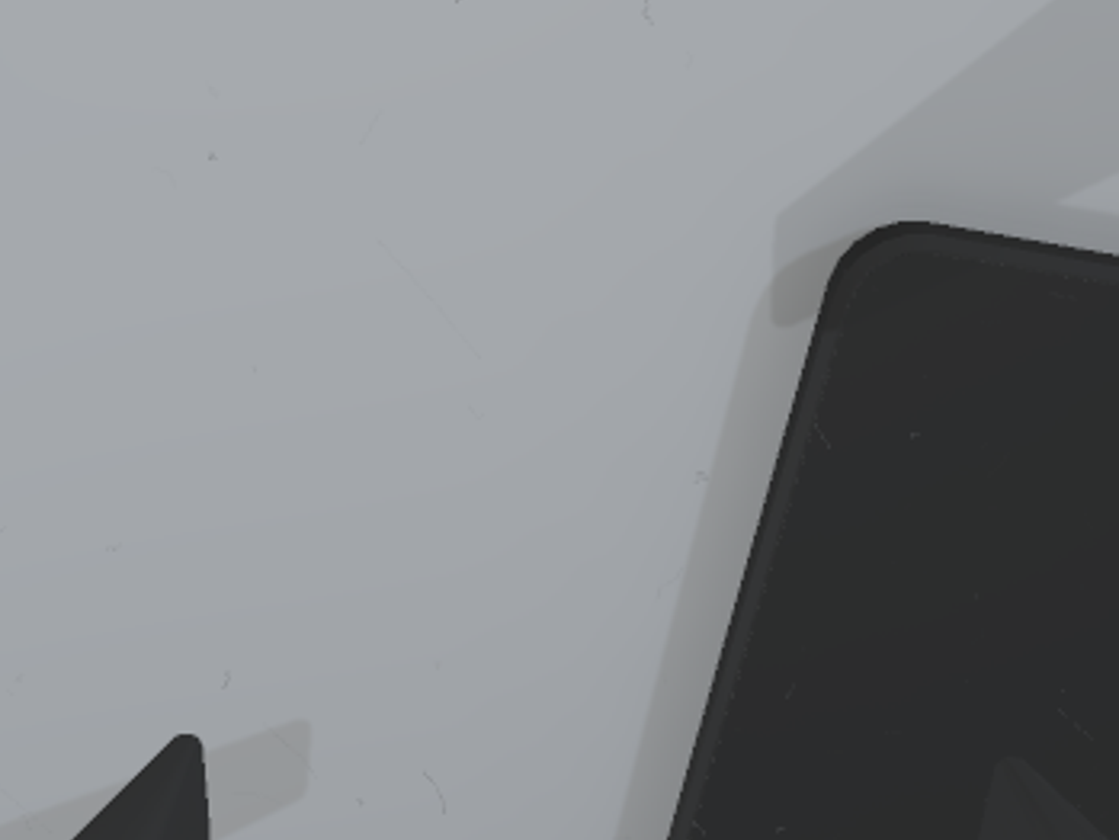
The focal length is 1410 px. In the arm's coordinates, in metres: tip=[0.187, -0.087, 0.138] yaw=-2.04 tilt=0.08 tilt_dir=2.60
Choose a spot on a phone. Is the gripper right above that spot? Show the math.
Phone: pixel (969, 613)
Where the gripper would land: (591, 506)
Offset right in the picture ≈ 0.058 m
Offset up in the picture ≈ -0.012 m
Picture right, in the arm's axes = (cos(yaw), sin(yaw)) = (cos(-2.04), sin(-2.04)) = (-0.452, -0.892)
Picture up, in the arm's axes = (-sin(yaw), cos(yaw)) = (0.892, -0.452)
Move = offset right · picture right + offset up · picture up = 0.058 · (-0.452, -0.892) + (-0.012) · (0.892, -0.452) = (-0.037, -0.046) m
Target = tip + move = (0.187, -0.087) + (-0.037, -0.046) = (0.150, -0.133) m
Distance to move = √((-0.037)² + (-0.046)²) = 0.059 m
Lined up (within 0.02 m)? 0.059 ≥ 0.02, so no
